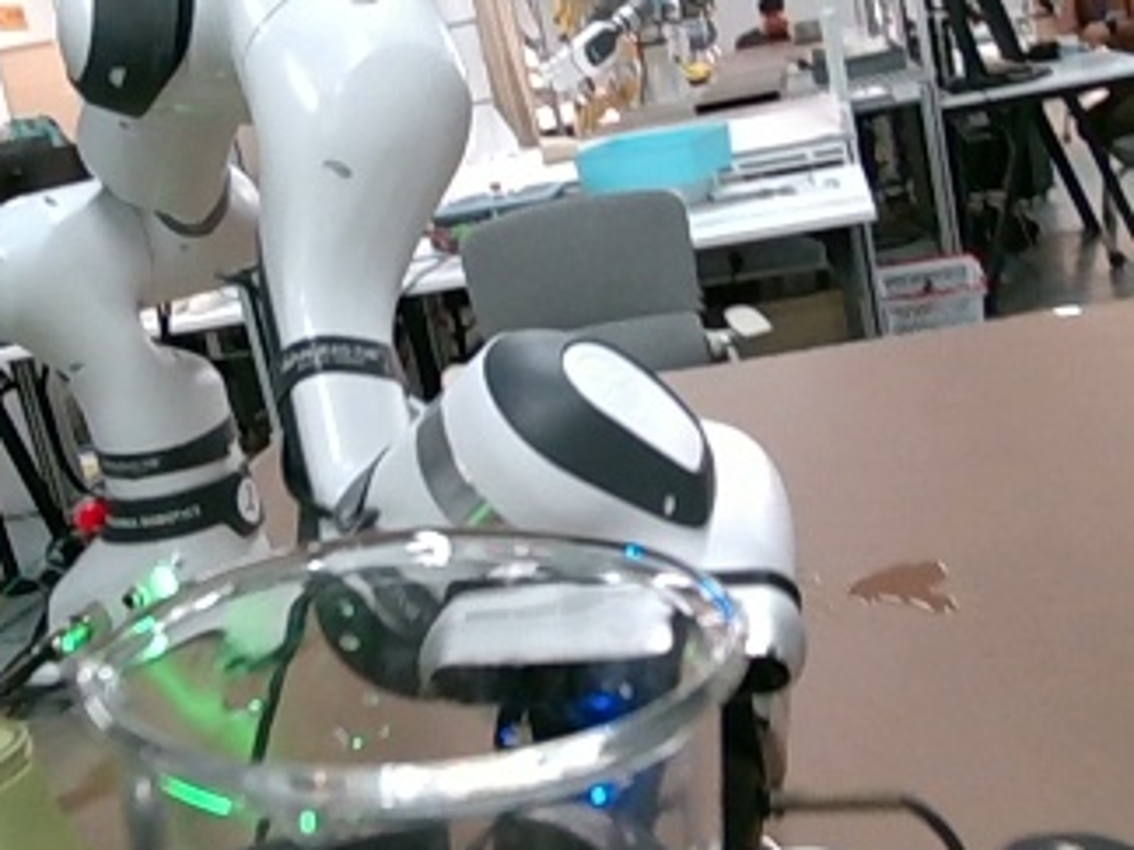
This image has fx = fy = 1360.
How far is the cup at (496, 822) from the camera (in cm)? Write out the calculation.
True size ~ 4.5 cm
Edges: (131, 822), (719, 822)
Apparent size = 719 - 131 = 588 px
Depth = focal length * true size / apparent size = 1360 * 4.5 / 588 = 10.4 cm
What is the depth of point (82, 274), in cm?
97.3
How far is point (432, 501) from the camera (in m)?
0.537
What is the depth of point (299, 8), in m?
0.680
